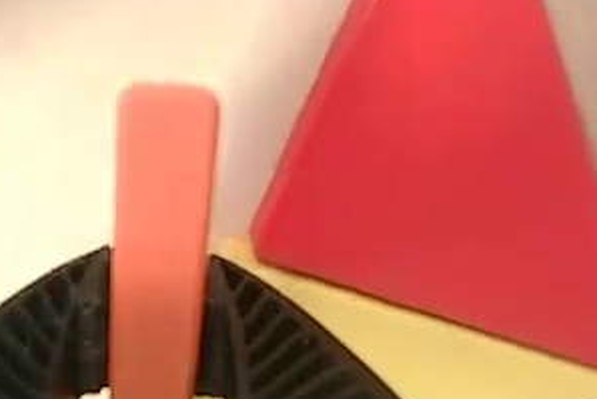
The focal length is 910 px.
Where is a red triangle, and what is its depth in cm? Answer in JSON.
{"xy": [433, 189], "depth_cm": 13.3}
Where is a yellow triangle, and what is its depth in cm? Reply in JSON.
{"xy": [479, 387], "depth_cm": 14.5}
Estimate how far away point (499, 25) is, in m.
0.124
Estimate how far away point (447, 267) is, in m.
0.137
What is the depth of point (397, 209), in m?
0.134
